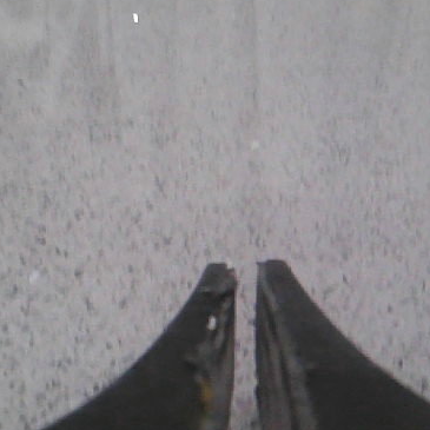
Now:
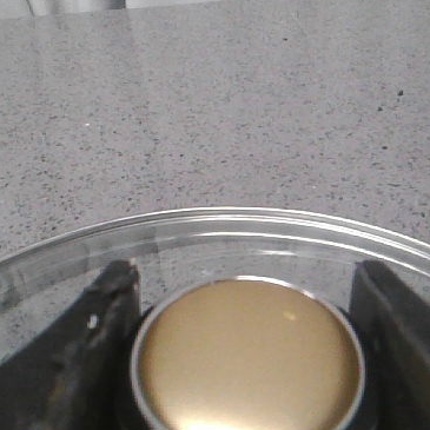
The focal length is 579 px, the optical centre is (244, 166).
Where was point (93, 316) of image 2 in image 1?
on the gripper
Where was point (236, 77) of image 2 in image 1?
[342, 0]
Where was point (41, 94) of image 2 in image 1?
out of view
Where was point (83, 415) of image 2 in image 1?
on the gripper
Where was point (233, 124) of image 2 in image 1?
[341, 25]
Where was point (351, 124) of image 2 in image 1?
out of view
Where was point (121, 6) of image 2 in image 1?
out of view
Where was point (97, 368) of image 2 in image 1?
on the gripper
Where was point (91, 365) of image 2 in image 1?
on the gripper
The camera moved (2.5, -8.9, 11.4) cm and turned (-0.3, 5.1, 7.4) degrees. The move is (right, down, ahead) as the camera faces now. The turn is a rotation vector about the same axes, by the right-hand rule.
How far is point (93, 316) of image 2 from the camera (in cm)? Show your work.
Same point in image 1: it moves with the camera, so can't triangulate
Estimated depth ≈ 8.8 cm
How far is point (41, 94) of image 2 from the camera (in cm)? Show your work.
Same point in image 1: out of view, so can't triangulate
Estimated depth ≈ 35.9 cm
